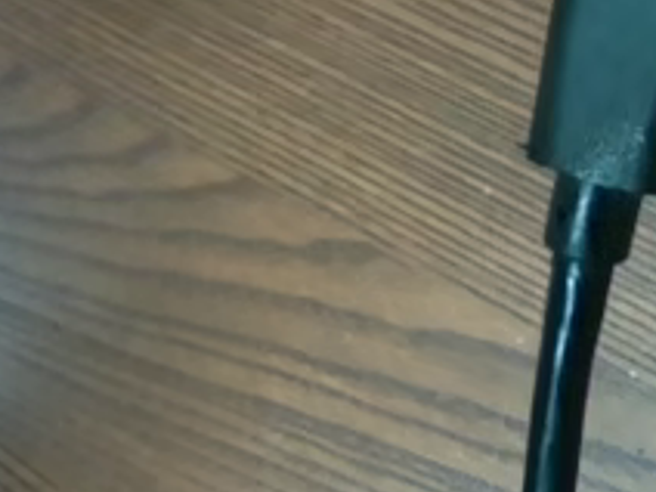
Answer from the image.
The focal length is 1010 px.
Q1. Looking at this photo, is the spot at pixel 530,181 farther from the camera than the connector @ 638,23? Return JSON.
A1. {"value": true}

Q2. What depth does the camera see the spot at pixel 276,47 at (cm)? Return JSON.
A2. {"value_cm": 31.4}

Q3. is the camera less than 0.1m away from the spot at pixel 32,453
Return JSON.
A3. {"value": false}

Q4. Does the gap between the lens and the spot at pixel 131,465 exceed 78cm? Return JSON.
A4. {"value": false}

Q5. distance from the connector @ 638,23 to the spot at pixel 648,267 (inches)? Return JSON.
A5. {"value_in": 7.3}

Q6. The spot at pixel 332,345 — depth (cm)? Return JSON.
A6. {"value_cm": 30.0}

